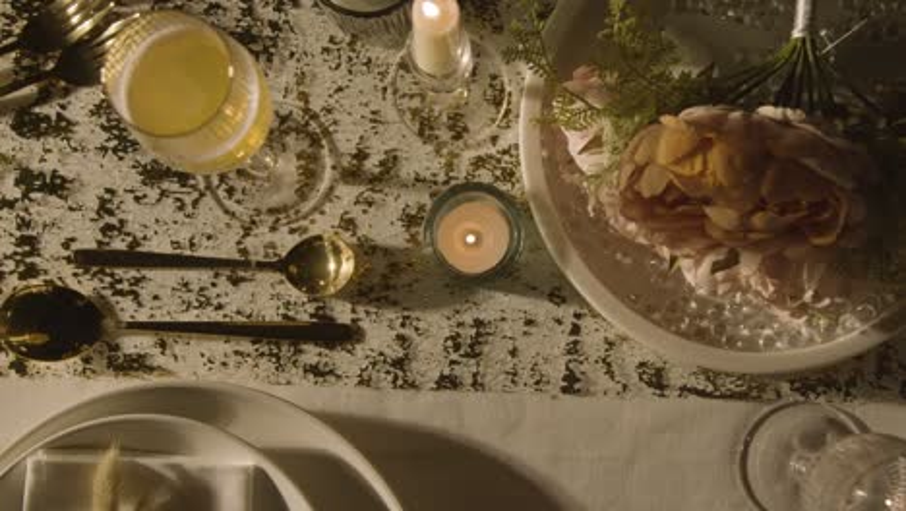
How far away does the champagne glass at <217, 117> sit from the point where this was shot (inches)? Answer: 26.2 inches
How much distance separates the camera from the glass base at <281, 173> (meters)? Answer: 0.734 meters
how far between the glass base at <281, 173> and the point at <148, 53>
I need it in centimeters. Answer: 9.0 centimeters
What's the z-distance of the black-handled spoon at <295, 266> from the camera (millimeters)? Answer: 718 millimeters
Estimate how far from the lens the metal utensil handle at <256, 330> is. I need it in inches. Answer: 28.1 inches
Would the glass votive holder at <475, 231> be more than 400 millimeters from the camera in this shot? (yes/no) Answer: Yes
